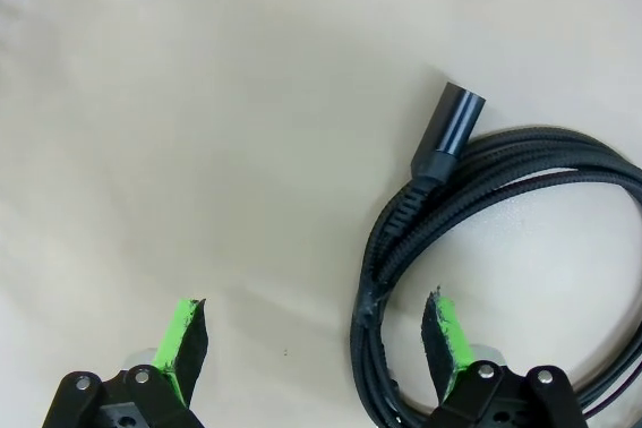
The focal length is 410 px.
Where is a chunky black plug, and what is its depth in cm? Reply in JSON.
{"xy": [459, 108], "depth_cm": 12.0}
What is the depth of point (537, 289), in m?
0.155
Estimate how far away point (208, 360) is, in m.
0.178
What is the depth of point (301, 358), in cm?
17.3
